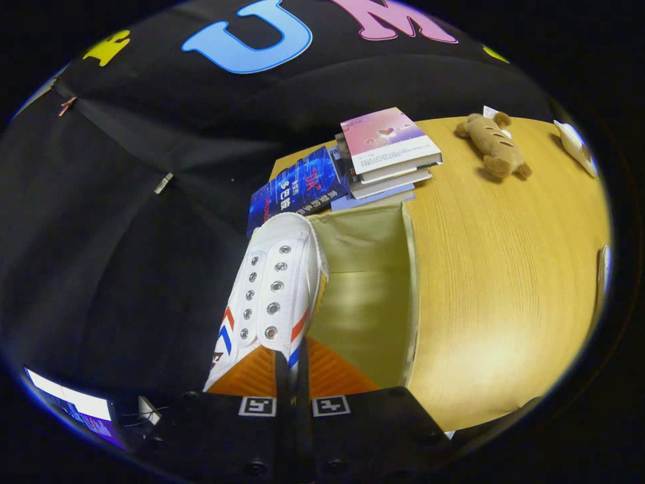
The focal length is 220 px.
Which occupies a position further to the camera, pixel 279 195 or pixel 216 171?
pixel 216 171

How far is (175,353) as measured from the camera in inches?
22.84

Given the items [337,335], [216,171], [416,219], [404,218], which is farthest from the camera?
[216,171]

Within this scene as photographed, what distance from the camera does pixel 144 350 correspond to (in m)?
0.479

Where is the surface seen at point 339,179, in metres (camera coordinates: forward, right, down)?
(0.422, 0.036, -0.143)

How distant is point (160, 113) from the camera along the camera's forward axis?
50.3 cm

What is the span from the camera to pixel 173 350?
22.86 inches

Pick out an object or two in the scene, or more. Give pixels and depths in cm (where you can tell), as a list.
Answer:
- wooden table (503, 269)
- storage box (410, 281)
- plush toy (493, 144)
- blue book (298, 188): 48.4 cm
- white shoe (275, 289): 13.5 cm

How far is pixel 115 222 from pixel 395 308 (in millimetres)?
869

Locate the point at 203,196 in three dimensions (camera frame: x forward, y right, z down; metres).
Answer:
(0.863, -0.521, -0.240)

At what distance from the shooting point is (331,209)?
46.8cm

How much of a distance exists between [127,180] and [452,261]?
1.018m

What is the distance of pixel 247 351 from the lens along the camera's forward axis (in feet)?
0.374

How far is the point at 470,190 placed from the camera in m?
0.349

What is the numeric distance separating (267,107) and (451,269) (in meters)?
0.708

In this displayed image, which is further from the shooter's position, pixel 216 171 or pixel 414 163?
pixel 216 171

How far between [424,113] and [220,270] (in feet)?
3.464

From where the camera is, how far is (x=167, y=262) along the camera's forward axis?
2.218 feet
